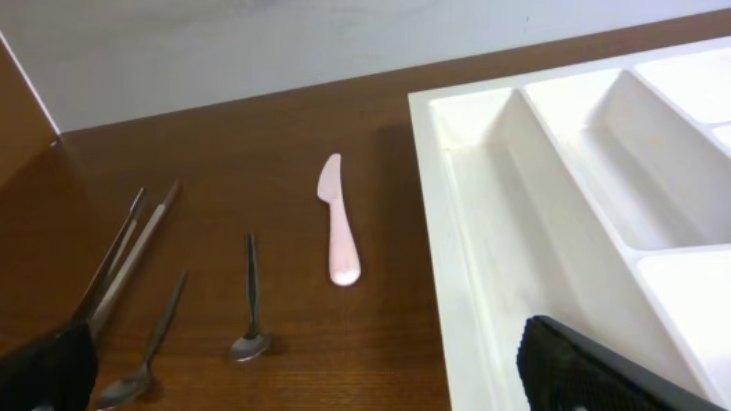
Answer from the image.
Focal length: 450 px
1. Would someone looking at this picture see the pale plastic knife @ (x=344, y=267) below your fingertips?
no
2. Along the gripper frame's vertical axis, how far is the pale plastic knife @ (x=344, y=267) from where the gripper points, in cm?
down: 12.0
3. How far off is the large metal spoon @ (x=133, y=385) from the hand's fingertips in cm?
23.8
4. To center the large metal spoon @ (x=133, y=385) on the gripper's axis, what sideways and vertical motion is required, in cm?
left: 11.2, down: 16.7
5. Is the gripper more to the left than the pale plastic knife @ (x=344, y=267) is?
yes
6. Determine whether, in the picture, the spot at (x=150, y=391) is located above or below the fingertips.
below
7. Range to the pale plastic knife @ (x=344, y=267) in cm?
31.6
